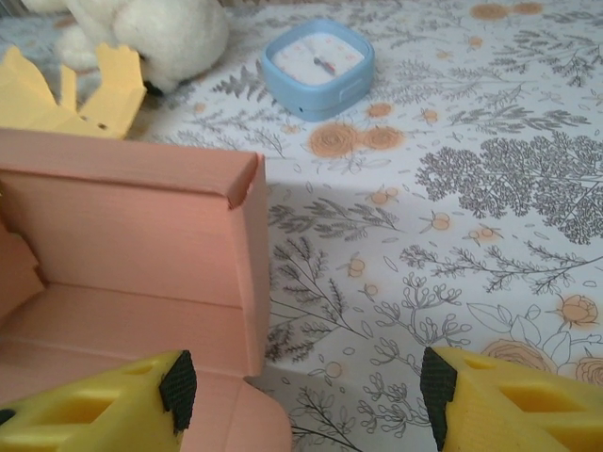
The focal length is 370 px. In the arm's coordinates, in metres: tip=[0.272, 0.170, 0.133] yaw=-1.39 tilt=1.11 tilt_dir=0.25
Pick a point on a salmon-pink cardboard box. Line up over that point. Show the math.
Salmon-pink cardboard box: pixel (145, 234)
Going straight down, the gripper lands at: (343, 439)
Error right in the picture ~ -0.087 m
Error up in the picture ~ 0.083 m
Picture right, in the arm's axes = (cos(yaw), sin(yaw)) = (cos(-1.39), sin(-1.39)) = (0.180, -0.984)
Picture up, in the arm's axes = (-sin(yaw), cos(yaw)) = (0.984, 0.180)
Move = error right * picture right + error up * picture up = -0.087 * (0.180, -0.984) + 0.083 * (0.984, 0.180) = (0.066, 0.101) m
Goal = tip + move = (0.272, 0.170) + (0.066, 0.101) = (0.338, 0.271) m
Distance to move = sqrt(0.066**2 + 0.101**2) = 0.121 m
Lined up already (within 0.02 m)? 0.121 >= 0.02, so no
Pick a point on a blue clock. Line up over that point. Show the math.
Blue clock: pixel (318, 65)
Going straight down, the gripper lands at: (343, 439)
Error right in the picture ~ 0.005 m, after correcting for the viewing angle (in raw pixels, the point is left of the landing spot)
Error up in the picture ~ 0.296 m
Picture right, in the arm's axes = (cos(yaw), sin(yaw)) = (cos(-1.39), sin(-1.39)) = (0.180, -0.984)
Picture up, in the arm's axes = (-sin(yaw), cos(yaw)) = (0.984, 0.180)
Move = error right * picture right + error up * picture up = 0.005 * (0.180, -0.984) + 0.296 * (0.984, 0.180) = (0.292, 0.048) m
Goal = tip + move = (0.272, 0.170) + (0.292, 0.048) = (0.564, 0.218) m
Distance to move = sqrt(0.292**2 + 0.048**2) = 0.296 m
Lined up already (within 0.02 m)? 0.296 >= 0.02, so no
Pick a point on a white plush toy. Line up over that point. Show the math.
White plush toy: pixel (179, 37)
Going straight down, the gripper lands at: (343, 439)
Error right in the picture ~ -0.123 m
Error up in the picture ~ 0.327 m
Picture right, in the arm's axes = (cos(yaw), sin(yaw)) = (cos(-1.39), sin(-1.39)) = (0.180, -0.984)
Picture up, in the arm's axes = (-sin(yaw), cos(yaw)) = (0.984, 0.180)
Move = error right * picture right + error up * picture up = -0.123 * (0.180, -0.984) + 0.327 * (0.984, 0.180) = (0.300, 0.180) m
Goal = tip + move = (0.272, 0.170) + (0.300, 0.180) = (0.572, 0.350) m
Distance to move = sqrt(0.300**2 + 0.180**2) = 0.350 m
Lined up already (within 0.02 m)? 0.350 >= 0.02, so no
